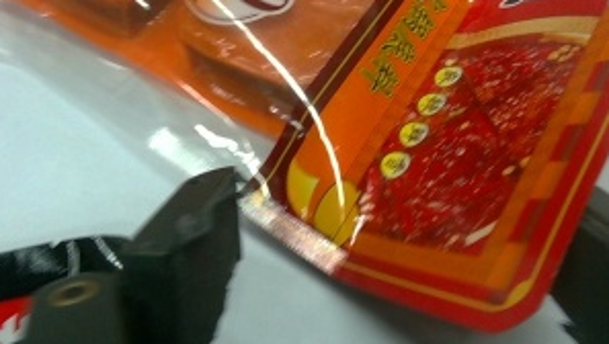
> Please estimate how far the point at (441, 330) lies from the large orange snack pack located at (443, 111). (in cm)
6.0
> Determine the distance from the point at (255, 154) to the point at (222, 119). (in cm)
1.7
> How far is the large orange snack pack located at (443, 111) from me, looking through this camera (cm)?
12.5
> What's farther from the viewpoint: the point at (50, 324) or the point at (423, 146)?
point at (423, 146)
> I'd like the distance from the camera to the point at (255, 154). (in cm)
14.1
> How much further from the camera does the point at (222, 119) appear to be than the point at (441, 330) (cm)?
3.5
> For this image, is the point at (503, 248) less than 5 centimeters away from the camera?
No
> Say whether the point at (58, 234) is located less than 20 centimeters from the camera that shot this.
Yes
